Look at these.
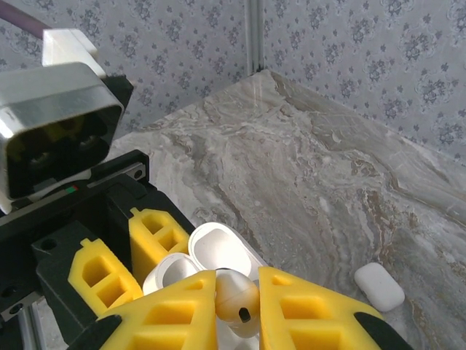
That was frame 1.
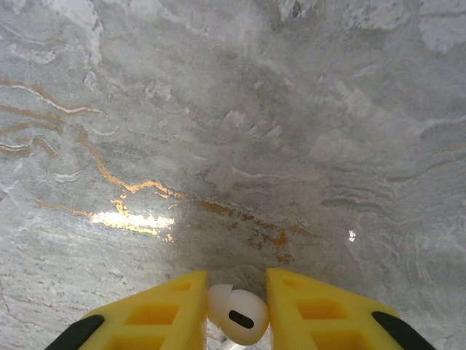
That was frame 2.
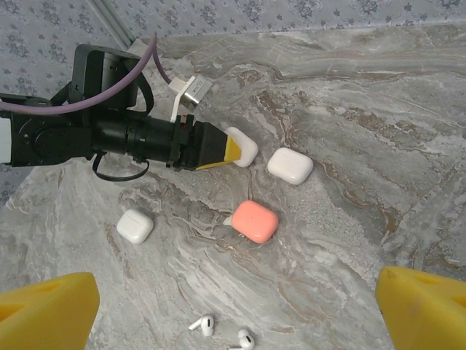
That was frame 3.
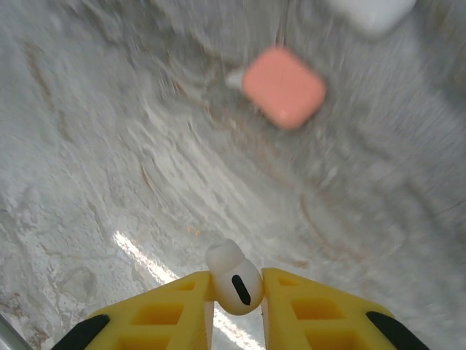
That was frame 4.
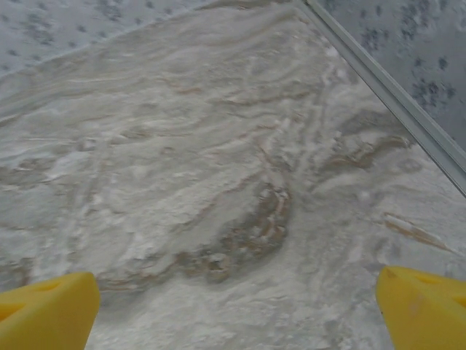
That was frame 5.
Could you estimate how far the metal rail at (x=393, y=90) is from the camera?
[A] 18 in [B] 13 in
[B] 13 in
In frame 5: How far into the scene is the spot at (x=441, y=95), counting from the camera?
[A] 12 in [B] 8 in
[A] 12 in
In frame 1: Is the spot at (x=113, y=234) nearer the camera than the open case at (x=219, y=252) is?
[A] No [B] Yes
[A] No
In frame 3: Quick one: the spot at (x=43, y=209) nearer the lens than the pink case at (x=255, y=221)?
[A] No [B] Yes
[A] No
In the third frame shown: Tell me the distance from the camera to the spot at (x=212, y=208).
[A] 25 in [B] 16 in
[B] 16 in
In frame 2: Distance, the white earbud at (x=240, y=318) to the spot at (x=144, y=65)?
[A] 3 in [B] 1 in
[A] 3 in
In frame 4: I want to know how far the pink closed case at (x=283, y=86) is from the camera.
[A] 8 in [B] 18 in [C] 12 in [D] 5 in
[A] 8 in
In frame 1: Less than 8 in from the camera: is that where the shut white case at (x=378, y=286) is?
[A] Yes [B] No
[B] No
